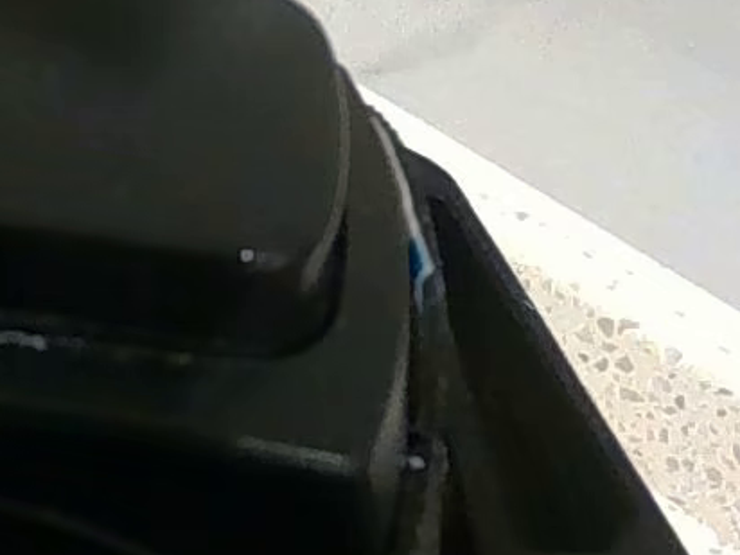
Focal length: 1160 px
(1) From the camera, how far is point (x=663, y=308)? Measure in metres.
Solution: 0.284
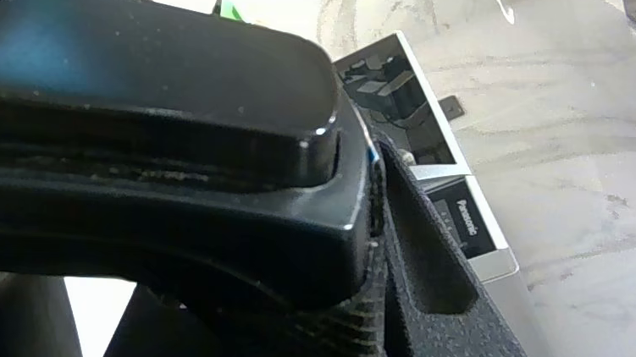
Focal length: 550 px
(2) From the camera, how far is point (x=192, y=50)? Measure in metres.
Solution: 0.068
